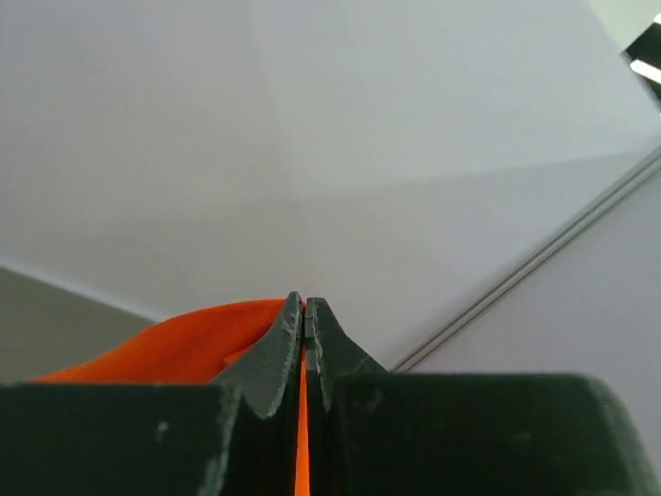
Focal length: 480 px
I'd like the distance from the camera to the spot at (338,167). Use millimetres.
838 millimetres
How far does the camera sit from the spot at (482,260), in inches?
42.5 inches
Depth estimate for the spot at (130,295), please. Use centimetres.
92.0 centimetres
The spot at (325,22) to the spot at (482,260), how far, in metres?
0.639 metres
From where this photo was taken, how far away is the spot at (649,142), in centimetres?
95.8 centimetres
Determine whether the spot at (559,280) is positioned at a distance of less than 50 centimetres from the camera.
No
